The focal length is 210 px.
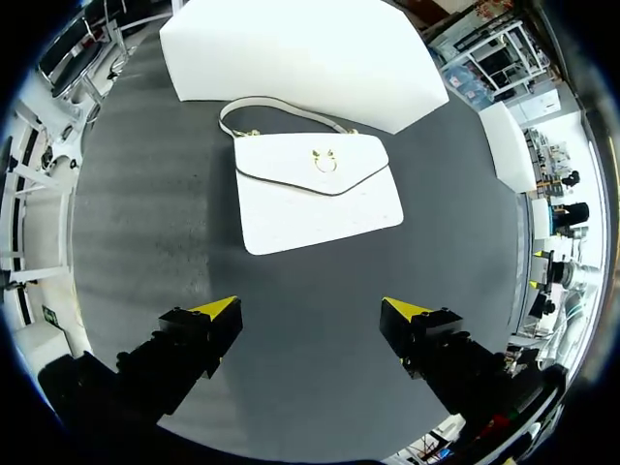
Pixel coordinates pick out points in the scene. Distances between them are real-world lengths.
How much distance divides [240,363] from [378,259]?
264 millimetres

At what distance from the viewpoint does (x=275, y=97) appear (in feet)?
0.81

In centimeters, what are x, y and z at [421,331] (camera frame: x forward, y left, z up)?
(6.8, -4.6, -4.2)

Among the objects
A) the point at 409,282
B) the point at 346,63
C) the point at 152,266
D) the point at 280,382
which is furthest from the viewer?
the point at 409,282

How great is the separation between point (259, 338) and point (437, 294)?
0.36 meters

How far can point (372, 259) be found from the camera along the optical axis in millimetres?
308

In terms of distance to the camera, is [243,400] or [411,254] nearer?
[243,400]

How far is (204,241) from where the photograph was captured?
23.5cm

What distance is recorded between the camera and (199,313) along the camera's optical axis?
0.256 ft

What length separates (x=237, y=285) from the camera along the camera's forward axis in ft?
0.80

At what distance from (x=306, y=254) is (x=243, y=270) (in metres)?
0.09

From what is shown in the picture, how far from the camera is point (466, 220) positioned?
409mm

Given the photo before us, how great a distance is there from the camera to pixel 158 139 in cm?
21.6

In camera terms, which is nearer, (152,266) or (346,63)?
(346,63)

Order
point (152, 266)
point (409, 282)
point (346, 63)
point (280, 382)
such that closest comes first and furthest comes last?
point (346, 63) < point (152, 266) < point (280, 382) < point (409, 282)

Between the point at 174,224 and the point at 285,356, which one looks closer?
the point at 174,224

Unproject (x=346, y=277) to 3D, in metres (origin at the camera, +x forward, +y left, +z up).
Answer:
(0.292, -0.054, -0.069)

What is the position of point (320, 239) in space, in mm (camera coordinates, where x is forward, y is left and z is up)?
(213, -11, -9)

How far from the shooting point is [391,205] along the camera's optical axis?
0.814 ft

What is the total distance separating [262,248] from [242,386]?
0.23 meters

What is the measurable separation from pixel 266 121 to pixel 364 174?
16.3cm

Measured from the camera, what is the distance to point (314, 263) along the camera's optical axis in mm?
278

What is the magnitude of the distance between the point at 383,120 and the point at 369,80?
0.10m
